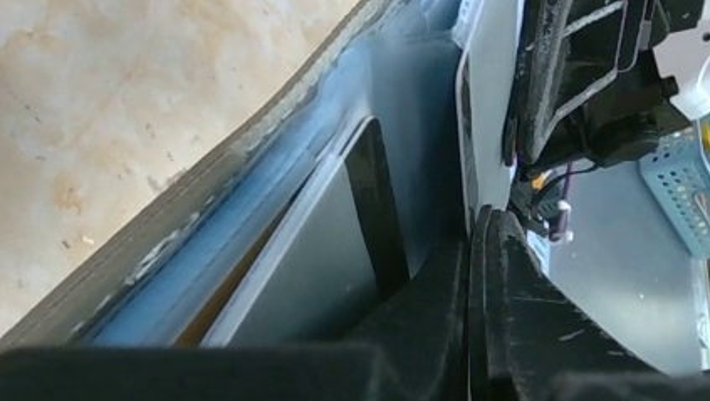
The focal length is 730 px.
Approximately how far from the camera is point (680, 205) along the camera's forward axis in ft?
2.85

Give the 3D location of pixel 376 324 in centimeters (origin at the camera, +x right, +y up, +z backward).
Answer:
(0.3, -1.5, -9.2)

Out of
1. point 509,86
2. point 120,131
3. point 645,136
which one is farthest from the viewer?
point 645,136

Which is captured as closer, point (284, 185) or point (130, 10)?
point (284, 185)

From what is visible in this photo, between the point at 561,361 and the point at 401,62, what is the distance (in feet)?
0.18

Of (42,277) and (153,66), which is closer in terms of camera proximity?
(42,277)

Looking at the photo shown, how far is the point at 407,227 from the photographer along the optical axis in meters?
0.12

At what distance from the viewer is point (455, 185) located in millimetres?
134

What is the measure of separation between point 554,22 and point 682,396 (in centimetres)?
15.7

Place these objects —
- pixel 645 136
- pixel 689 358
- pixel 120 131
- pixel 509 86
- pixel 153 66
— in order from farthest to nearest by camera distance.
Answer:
1. pixel 689 358
2. pixel 645 136
3. pixel 153 66
4. pixel 120 131
5. pixel 509 86

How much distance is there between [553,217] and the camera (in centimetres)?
61.0

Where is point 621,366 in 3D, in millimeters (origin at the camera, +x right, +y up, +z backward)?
(29, -18, -76)

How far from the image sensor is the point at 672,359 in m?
0.77

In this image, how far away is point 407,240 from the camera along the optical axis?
0.12m

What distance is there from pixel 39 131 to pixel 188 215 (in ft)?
0.71

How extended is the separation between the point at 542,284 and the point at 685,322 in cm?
85.0

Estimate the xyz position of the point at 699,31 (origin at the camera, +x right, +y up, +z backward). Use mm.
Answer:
(224, 110, -436)

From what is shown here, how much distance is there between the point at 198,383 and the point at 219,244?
0.169 feet

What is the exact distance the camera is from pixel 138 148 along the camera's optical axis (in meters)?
0.31

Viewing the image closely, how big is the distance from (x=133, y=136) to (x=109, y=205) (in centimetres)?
3.2

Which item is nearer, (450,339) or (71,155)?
(450,339)

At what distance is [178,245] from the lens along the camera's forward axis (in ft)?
0.28

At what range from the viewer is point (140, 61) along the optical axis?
32.4 centimetres
